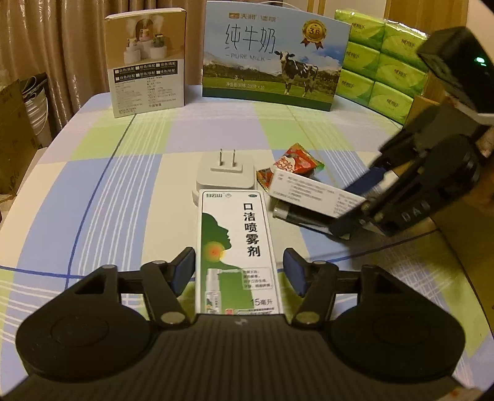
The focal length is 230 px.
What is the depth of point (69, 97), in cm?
98.8
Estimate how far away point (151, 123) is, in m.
0.337
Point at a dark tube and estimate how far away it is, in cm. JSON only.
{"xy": [296, 216], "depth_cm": 21.4}
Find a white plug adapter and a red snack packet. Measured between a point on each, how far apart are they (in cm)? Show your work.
White plug adapter: at (225, 173), depth: about 22.1 cm
Red snack packet: at (293, 165), depth: about 24.8 cm
Gap in the image plane: about 7.3 cm
Depth gap = 24.8 - 22.1 = 2.7 cm
Straight-line distance = sqrt(gap in the image plane^2 + depth gap^2) = sqrt(7.3^2 + 2.7^2) = 7.8 cm
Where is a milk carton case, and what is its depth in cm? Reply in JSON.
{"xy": [271, 55], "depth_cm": 36.8}
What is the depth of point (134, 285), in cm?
8.6
